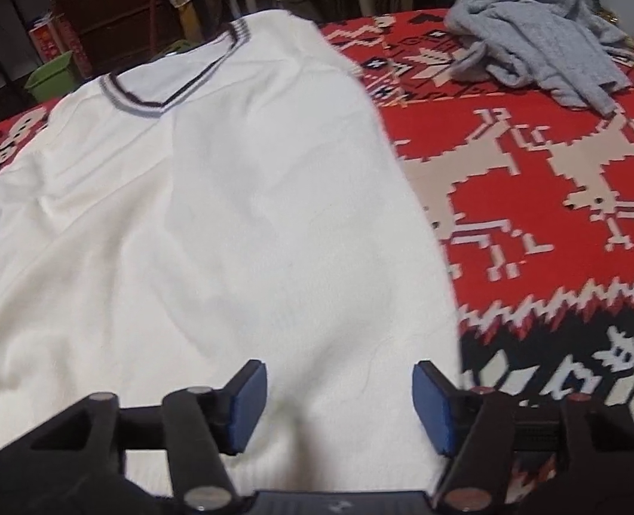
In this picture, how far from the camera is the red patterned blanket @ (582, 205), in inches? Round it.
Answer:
10 inches
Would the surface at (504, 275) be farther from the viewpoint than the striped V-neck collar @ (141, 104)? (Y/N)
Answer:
N
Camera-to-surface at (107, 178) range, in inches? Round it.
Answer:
14 inches
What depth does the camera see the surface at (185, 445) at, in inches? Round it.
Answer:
3 inches
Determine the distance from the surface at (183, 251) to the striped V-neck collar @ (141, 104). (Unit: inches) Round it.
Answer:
10 inches
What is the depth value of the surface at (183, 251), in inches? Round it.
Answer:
11 inches
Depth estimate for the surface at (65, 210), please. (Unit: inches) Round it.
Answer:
13 inches
